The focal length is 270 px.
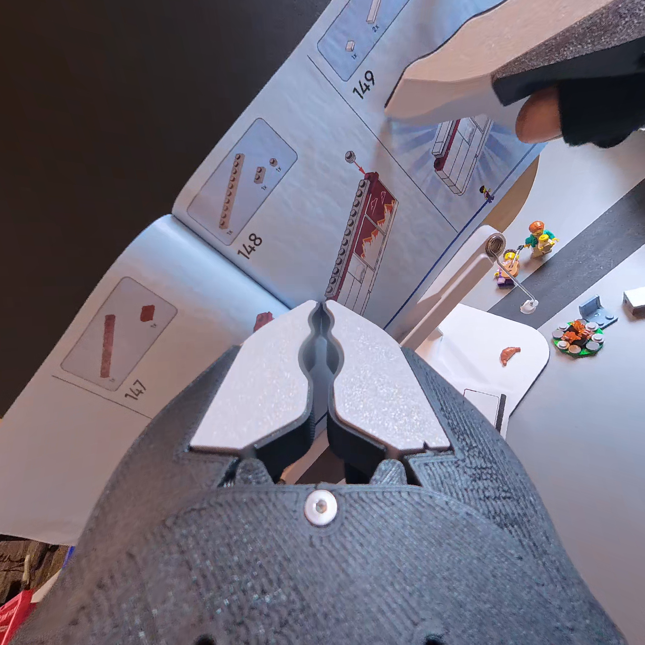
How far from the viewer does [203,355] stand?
0.436ft

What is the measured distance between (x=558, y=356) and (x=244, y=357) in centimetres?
27.9

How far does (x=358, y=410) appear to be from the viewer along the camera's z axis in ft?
0.240

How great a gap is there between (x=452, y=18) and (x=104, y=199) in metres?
0.171

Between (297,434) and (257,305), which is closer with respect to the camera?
(297,434)

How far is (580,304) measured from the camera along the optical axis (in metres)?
0.232

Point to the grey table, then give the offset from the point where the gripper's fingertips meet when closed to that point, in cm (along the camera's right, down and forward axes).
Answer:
(575,488), offset (18.4, 13.0, 5.2)

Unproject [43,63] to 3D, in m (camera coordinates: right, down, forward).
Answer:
(-0.101, -0.094, 0.098)

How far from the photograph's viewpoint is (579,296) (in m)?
0.250

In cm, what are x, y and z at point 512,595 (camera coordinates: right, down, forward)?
(2.8, 4.1, 4.0)

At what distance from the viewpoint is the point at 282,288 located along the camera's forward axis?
0.422 ft

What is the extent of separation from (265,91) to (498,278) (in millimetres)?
299

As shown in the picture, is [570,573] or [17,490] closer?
[570,573]

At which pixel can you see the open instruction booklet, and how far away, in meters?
[314,216], 0.121 meters

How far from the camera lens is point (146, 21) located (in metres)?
0.101

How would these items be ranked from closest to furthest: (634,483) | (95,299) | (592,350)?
1. (95,299)
2. (634,483)
3. (592,350)

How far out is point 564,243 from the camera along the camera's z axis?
280 mm

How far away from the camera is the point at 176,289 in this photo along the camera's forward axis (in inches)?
4.85

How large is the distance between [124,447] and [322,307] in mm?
122
